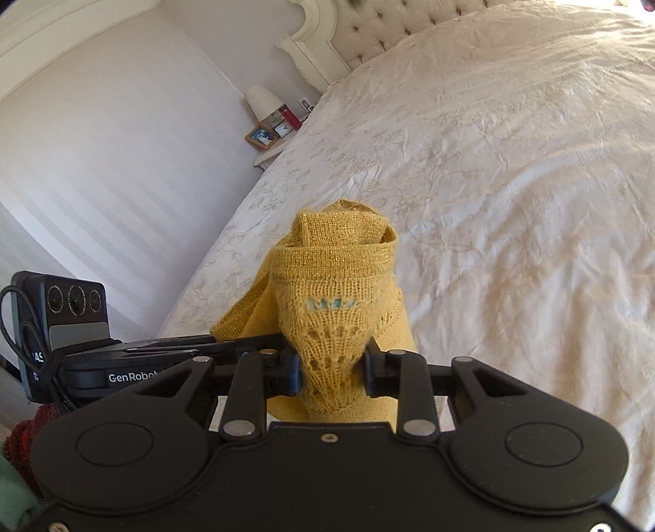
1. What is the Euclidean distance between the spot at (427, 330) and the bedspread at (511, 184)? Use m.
0.268 m
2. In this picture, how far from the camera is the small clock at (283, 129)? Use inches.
70.8 in
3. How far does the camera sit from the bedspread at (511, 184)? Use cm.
40.5 cm
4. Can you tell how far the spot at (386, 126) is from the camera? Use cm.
83.5 cm
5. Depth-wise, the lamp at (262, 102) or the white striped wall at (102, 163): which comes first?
The white striped wall
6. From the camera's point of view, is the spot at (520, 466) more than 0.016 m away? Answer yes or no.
Yes
